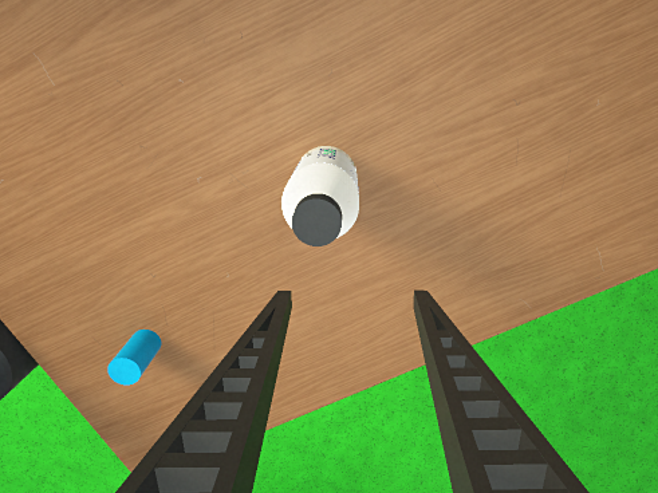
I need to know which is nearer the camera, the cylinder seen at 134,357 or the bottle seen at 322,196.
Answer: The bottle
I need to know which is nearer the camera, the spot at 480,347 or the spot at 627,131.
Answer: The spot at 627,131
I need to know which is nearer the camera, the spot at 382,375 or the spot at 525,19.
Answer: The spot at 525,19
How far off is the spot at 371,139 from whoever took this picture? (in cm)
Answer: 38.0 cm
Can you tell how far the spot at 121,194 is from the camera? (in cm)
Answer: 40.7 cm
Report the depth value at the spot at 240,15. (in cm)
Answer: 35.0 cm
